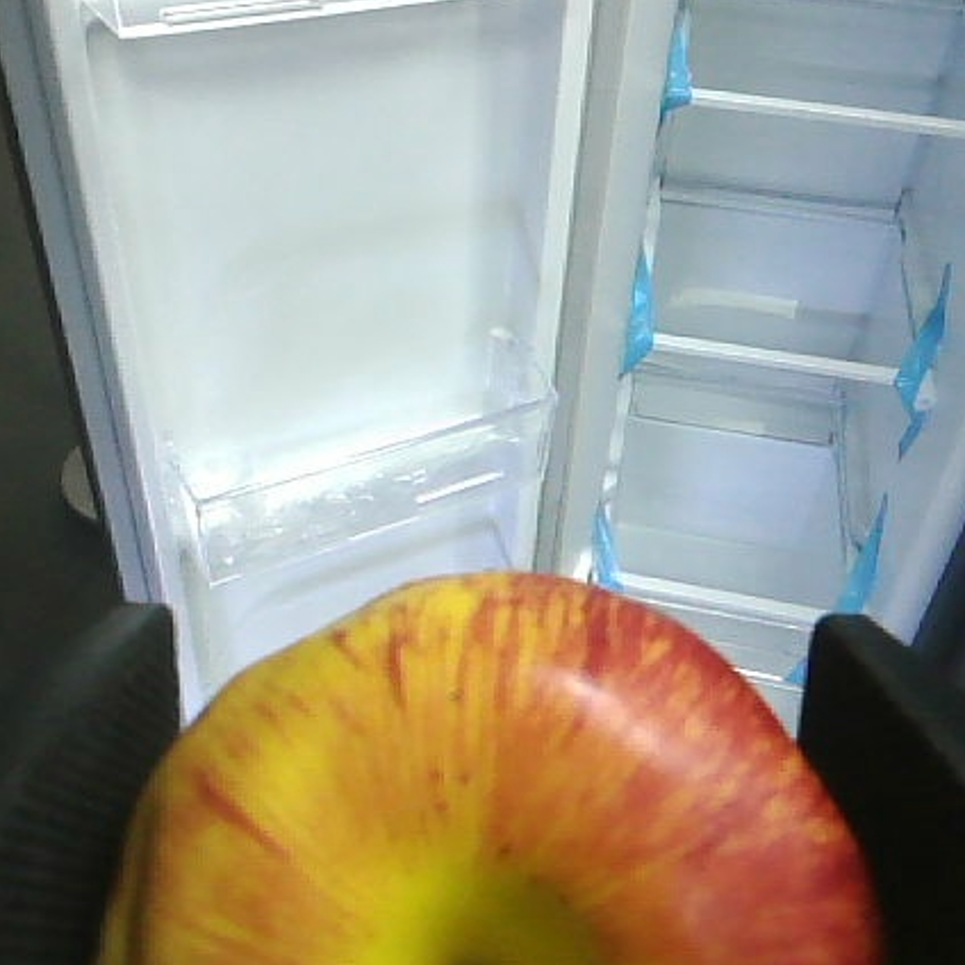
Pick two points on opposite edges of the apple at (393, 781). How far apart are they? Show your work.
Real span ≈ 5.7 cm
Opposite edges: (151, 781), (818, 781)
Span in the image = 818 - 151 = 667 px
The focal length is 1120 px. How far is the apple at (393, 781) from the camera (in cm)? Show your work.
Depth = focal length * real span / span in the image = 1120 * 5.7 / 667 = 9.6 cm
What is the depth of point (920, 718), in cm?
9.4
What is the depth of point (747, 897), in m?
0.086
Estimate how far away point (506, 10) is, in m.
0.660
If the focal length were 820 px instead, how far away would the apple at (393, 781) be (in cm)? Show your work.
Depth = focal length * real span / span in the image = 820 * 5.7 / 667 = 7.0 cm
